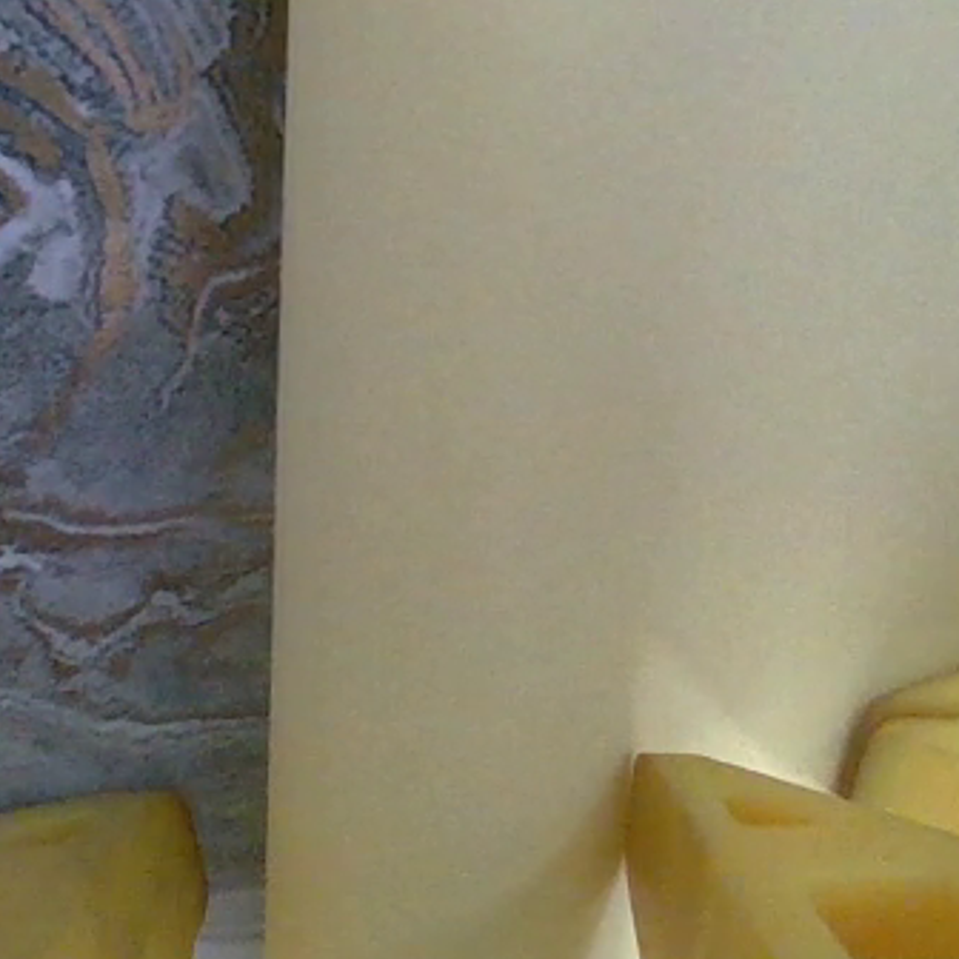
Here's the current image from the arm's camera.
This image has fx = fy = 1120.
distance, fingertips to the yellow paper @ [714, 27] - 6.8 centimeters.
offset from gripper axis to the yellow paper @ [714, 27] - 2.5 centimeters right, 6.1 centimeters up.
